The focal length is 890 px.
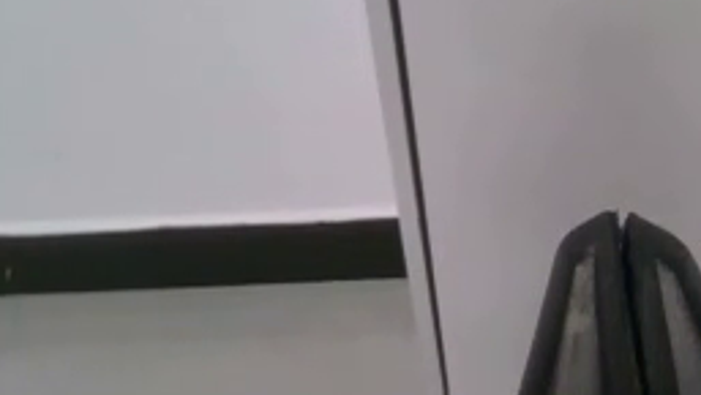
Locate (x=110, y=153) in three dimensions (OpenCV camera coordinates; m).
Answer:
(-0.150, -0.026, 0.627)

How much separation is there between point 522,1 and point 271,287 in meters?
0.431

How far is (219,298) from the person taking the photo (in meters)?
0.682

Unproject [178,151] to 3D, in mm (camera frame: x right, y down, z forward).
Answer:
(-107, -28, 619)

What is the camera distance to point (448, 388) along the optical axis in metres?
0.422

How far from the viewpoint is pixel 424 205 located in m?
0.343

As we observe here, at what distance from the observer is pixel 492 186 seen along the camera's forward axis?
13.16 inches

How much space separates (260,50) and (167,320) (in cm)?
22.1

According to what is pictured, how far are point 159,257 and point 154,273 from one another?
1.6 cm

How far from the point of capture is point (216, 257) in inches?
26.21

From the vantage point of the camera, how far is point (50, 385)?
651 millimetres

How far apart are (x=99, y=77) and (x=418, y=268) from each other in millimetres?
304

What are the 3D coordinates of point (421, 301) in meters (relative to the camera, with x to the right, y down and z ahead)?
(0.030, 0.044, 0.377)

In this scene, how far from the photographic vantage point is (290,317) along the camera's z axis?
658mm

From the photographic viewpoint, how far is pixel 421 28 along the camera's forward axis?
292 millimetres

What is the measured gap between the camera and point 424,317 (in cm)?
38.5

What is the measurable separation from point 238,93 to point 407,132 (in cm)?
28.4
